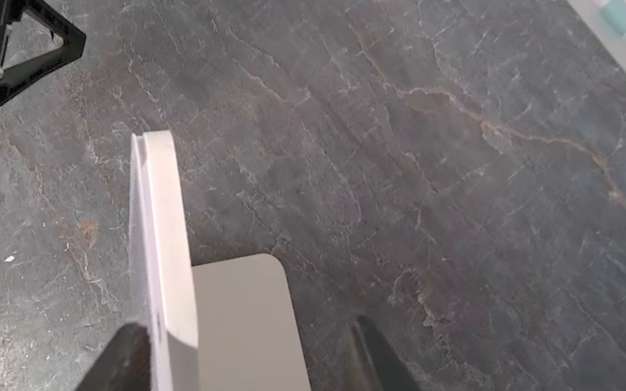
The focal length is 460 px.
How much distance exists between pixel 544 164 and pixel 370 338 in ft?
1.103

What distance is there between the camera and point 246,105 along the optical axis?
37.1 cm

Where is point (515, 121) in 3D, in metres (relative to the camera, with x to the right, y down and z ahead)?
(0.158, -0.059, 0.387)

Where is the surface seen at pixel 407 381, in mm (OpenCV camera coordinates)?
(14, 26, 80)

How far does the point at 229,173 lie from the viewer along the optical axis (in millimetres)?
354

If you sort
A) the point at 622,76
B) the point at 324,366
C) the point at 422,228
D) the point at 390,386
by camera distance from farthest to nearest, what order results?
1. the point at 622,76
2. the point at 422,228
3. the point at 324,366
4. the point at 390,386

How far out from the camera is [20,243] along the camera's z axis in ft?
1.063

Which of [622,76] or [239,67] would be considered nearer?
[239,67]

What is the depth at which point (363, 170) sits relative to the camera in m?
0.364

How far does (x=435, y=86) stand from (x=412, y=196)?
0.307 ft

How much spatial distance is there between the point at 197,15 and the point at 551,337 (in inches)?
13.89

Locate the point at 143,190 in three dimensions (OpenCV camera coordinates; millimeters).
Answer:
(-49, -1, 127)

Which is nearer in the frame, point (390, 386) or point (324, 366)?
point (390, 386)

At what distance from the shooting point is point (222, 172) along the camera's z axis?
353 mm

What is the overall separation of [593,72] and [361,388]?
41.3cm

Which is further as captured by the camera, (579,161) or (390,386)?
(579,161)

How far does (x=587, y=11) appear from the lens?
0.437m

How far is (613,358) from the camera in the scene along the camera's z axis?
0.347 metres

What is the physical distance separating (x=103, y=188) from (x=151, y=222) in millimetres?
249

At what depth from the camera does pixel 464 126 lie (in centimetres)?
38.2

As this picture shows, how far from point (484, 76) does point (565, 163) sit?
0.085 metres

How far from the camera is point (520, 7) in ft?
1.375

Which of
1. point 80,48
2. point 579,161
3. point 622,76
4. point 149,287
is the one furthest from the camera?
point 622,76
